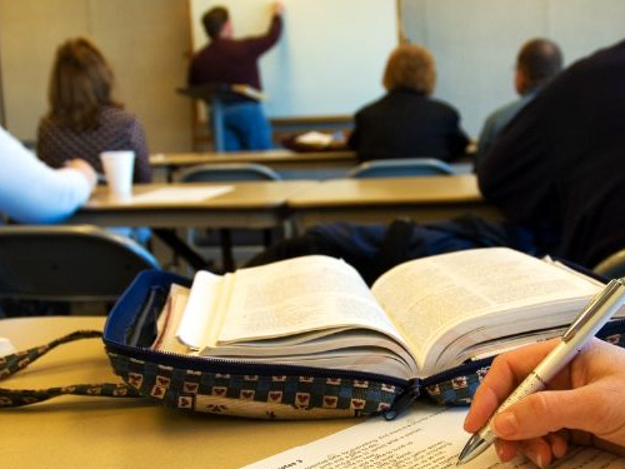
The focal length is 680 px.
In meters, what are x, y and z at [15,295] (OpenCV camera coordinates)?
(-0.76, 0.16, 1.74)

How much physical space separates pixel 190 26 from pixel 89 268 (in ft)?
18.6

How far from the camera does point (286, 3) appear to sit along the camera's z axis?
21.6ft

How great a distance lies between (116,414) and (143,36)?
7.04m

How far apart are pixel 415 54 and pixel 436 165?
0.87 meters

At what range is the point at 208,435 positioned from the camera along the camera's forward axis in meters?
0.57

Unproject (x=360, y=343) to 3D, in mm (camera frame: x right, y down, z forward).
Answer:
(41, 93, 582)

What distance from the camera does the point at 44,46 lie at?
7.40m

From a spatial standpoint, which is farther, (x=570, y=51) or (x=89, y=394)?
(x=570, y=51)

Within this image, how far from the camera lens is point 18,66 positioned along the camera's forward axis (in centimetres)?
751

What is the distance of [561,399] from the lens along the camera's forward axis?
46 cm

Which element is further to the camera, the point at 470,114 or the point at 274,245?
the point at 470,114

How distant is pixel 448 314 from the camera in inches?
25.2

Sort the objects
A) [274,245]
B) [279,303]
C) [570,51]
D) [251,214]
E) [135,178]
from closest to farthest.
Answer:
1. [279,303]
2. [274,245]
3. [251,214]
4. [135,178]
5. [570,51]

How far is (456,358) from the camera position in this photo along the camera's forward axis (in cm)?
62

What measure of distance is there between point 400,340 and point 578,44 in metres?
6.56

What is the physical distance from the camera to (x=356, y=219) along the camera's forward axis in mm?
2103

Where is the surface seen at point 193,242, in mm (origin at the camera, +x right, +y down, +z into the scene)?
(-736, 46, 4188)

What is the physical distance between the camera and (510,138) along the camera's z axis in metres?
1.63

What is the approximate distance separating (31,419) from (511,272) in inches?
19.2

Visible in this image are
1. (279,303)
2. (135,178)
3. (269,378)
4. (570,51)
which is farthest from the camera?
(570,51)

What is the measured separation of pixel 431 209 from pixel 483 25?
5028mm

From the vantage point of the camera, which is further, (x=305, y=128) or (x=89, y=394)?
(x=305, y=128)
